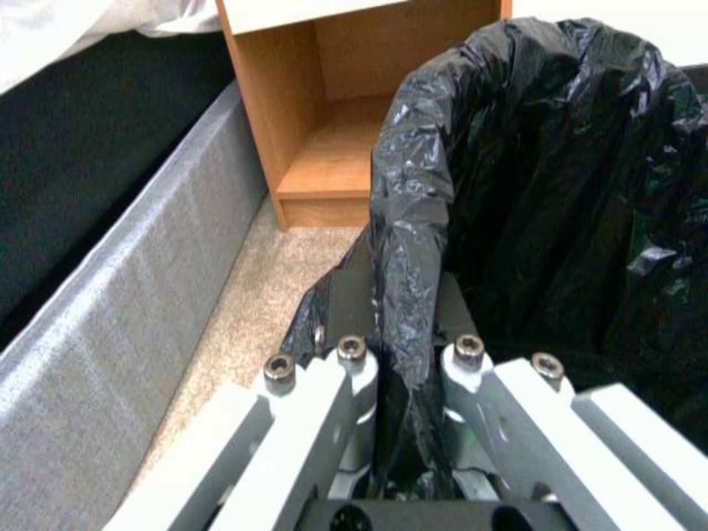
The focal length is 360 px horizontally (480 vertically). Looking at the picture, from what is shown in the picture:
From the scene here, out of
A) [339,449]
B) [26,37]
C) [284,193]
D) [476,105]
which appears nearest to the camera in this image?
[339,449]

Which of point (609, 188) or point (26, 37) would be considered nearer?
point (609, 188)

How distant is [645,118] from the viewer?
0.163m

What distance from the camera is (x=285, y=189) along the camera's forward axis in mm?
643

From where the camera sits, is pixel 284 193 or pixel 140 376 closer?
pixel 140 376

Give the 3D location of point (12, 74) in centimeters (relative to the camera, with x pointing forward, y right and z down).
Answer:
(31.4, -30.2, -12.6)

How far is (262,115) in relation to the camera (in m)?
0.595

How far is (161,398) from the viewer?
18.21 inches

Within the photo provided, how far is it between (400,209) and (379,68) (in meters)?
0.754

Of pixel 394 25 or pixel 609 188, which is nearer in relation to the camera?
pixel 609 188

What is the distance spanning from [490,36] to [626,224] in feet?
0.349

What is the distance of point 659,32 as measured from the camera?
0.649 m

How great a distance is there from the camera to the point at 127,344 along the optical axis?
1.355 feet

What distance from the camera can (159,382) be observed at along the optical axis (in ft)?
1.511

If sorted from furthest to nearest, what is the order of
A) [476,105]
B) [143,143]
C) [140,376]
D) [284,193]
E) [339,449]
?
1. [284,193]
2. [143,143]
3. [140,376]
4. [476,105]
5. [339,449]

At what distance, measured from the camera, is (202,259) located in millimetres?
547

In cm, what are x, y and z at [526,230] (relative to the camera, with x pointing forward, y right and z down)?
(19.2, 9.2, -1.4)

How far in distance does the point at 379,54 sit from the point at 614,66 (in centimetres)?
67.7

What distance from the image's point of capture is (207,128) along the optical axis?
0.586 m

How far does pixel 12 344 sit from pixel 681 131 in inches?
20.27

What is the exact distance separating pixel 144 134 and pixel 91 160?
0.088m

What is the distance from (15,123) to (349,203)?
16.74 inches

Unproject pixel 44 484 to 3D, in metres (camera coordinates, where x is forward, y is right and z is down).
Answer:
(0.329, -0.287, 0.152)
